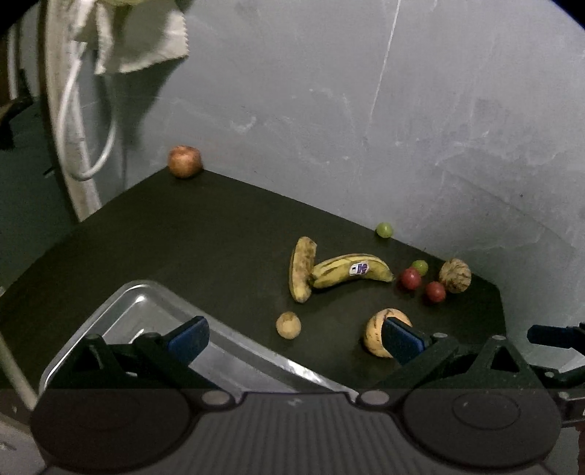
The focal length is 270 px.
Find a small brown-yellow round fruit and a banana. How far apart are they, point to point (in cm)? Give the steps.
Small brown-yellow round fruit: pixel (287, 323), depth: about 27.0 cm
Banana: pixel (333, 271), depth: about 30.4 cm
Difference in the image plane: about 7.3 cm
Depth difference = 30.4 - 27.0 = 3.4 cm
Total distance = sqrt(difference in the image plane^2 + depth difference^2) = sqrt(7.3^2 + 3.4^2) = 8.1 cm
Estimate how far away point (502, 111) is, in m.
0.25
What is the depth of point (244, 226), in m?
0.40
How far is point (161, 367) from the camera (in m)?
0.07
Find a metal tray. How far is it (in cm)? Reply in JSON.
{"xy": [232, 361], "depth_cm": 25.2}
